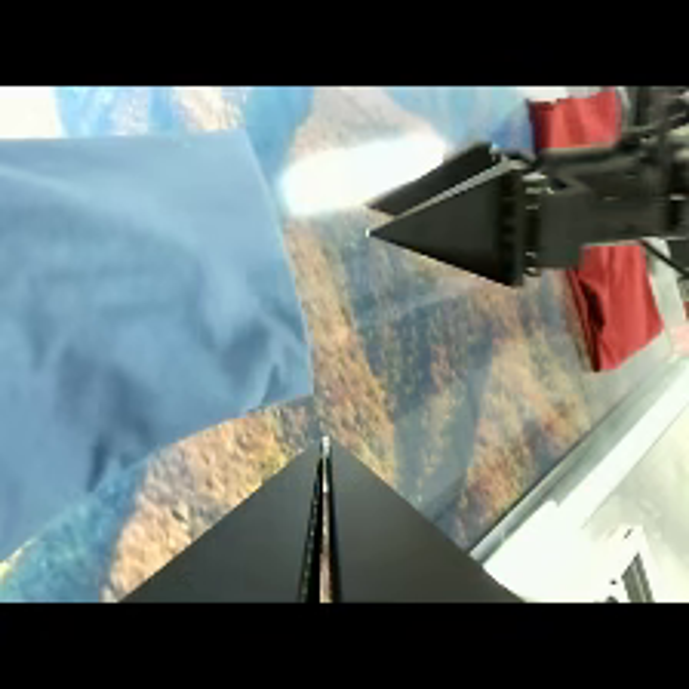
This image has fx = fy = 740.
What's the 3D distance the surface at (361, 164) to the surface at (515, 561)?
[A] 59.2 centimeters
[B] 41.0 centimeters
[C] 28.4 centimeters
B
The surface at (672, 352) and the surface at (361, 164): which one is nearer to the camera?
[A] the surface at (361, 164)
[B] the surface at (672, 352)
A
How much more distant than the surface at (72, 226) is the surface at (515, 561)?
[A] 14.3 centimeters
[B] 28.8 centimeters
B
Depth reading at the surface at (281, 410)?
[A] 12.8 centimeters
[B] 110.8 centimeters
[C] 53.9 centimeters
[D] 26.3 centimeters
C
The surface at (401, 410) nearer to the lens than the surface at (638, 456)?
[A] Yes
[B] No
A
